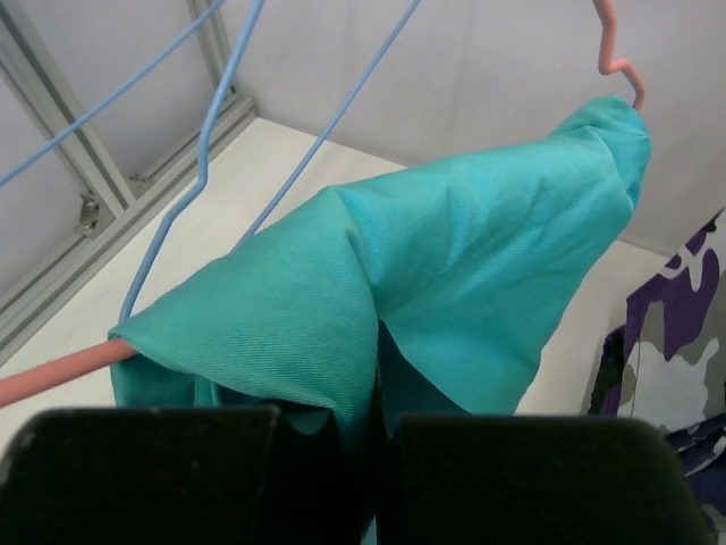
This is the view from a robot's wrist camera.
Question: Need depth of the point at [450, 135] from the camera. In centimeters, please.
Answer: Roughly 62.5 cm

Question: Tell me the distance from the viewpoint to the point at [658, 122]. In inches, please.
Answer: Roughly 19.1 in

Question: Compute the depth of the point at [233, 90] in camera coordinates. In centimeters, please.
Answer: Roughly 76.0 cm

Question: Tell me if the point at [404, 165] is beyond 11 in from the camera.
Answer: Yes

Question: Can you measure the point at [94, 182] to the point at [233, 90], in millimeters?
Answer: Roughly 319 mm

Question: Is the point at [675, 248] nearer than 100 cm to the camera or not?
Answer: Yes

